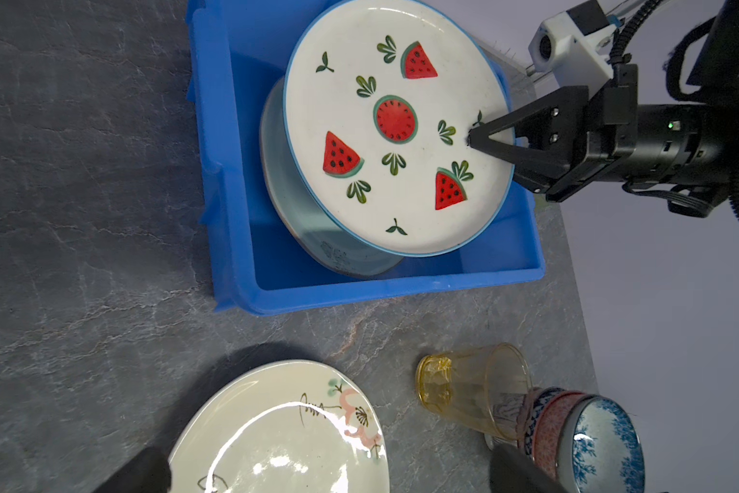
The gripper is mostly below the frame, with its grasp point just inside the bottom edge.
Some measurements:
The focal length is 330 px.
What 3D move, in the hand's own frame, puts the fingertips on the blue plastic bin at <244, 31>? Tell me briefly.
Shift 64 millimeters left, 142 millimeters up and 285 millimeters forward.

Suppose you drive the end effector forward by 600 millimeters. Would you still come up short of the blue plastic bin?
Nope

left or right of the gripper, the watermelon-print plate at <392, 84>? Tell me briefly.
Hmm, right.

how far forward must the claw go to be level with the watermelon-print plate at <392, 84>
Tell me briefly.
260 millimeters.

